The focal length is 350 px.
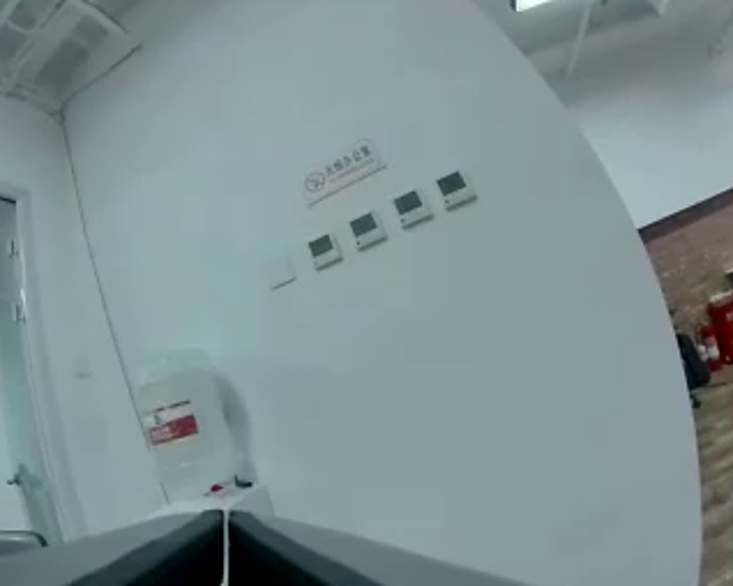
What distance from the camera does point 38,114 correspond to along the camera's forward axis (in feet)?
4.600

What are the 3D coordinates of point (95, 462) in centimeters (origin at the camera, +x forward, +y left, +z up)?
(99.9, 105.1, -69.4)

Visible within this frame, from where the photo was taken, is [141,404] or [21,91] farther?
[21,91]

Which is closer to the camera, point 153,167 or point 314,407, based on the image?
point 314,407

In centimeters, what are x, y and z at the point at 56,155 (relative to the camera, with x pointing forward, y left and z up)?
(142.2, 167.1, 89.6)

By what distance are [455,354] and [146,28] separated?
2.222 meters

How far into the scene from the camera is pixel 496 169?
101.5 cm

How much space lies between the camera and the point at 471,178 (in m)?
1.024

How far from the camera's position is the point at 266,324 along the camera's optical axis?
1.073 m

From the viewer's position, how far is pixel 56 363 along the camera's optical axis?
102.1 cm

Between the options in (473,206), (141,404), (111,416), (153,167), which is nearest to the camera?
(141,404)

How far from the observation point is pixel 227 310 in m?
1.105

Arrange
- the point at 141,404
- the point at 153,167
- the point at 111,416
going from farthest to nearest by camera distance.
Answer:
the point at 153,167 → the point at 111,416 → the point at 141,404

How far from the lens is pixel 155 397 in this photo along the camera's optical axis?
31.94 inches

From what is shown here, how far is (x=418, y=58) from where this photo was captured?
1.114m

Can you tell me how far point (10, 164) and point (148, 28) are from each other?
3.584 ft

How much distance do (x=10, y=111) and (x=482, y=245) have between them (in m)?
2.464

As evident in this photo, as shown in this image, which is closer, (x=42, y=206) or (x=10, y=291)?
(x=10, y=291)

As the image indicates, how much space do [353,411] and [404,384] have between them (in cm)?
16.2

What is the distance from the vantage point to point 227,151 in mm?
1209

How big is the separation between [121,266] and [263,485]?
3.580 feet

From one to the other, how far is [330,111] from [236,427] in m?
1.105

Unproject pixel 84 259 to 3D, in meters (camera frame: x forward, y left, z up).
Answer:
(1.287, 1.305, 0.210)
